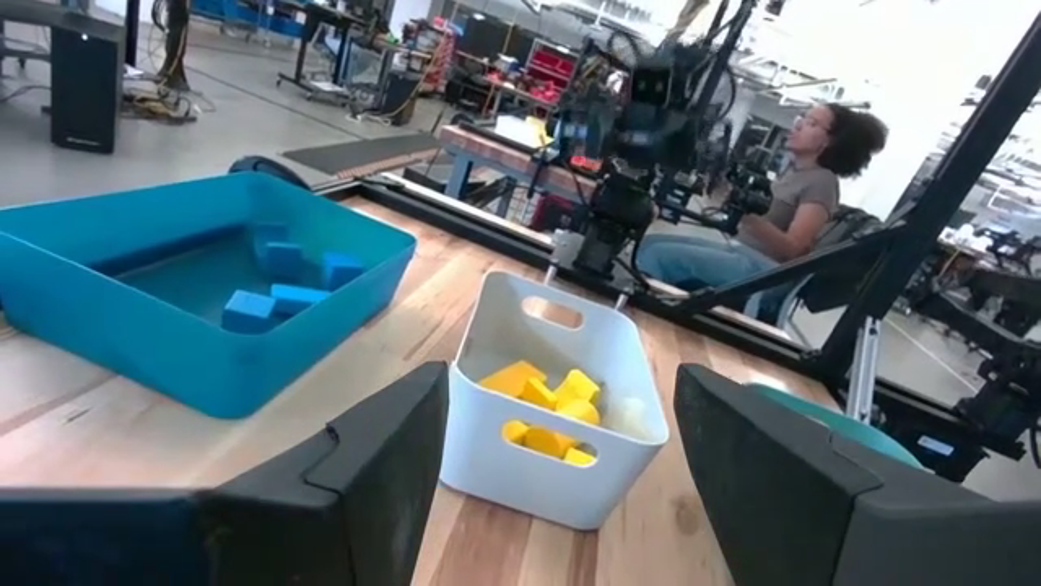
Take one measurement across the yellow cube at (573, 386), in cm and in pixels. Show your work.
Real span: about 3.4 cm
Edge pixels: (558, 385), (599, 388)
Span in the image = sqrt((599 - 558)^2 + (388 - 385)^2) = 41 px
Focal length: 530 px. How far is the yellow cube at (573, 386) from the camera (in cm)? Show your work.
Depth = focal length * real span / span in the image = 530 * 3.4 / 41 = 44.0 cm
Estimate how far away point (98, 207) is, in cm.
37.1
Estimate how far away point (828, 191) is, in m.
1.710
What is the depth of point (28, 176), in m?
2.217
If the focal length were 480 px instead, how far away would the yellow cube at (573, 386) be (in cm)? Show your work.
Depth = focal length * real span / span in the image = 480 * 3.4 / 41 = 39.8 cm
